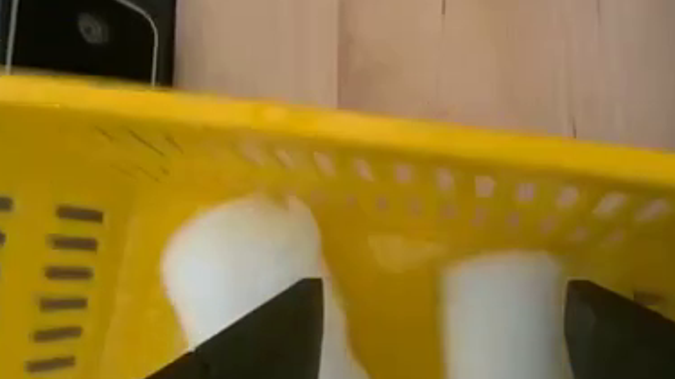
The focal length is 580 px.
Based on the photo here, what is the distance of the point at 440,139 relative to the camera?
0.081 meters

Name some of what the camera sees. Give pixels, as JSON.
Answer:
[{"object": "yellow basket", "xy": [367, 216]}]

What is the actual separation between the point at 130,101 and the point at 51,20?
0.262ft

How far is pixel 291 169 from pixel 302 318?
3.4 centimetres

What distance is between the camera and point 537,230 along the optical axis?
0.371 ft

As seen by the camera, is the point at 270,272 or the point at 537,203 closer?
the point at 537,203

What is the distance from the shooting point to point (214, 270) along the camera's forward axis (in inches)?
5.34

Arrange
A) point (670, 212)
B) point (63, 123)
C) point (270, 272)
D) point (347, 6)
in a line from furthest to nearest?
point (347, 6) → point (270, 272) → point (63, 123) → point (670, 212)

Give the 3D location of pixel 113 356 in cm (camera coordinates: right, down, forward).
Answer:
(-5.7, 4.3, 15.4)

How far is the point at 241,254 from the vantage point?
5.32 inches

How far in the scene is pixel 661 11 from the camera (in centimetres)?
13.1

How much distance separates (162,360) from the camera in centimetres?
15.5

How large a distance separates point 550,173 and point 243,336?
0.048 metres

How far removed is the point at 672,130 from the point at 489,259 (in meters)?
0.052

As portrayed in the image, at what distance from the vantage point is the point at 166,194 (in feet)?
0.511

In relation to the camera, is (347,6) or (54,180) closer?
(54,180)

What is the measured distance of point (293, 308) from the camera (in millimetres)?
89

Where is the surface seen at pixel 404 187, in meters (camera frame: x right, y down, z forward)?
(0.012, 0.000, 0.104)
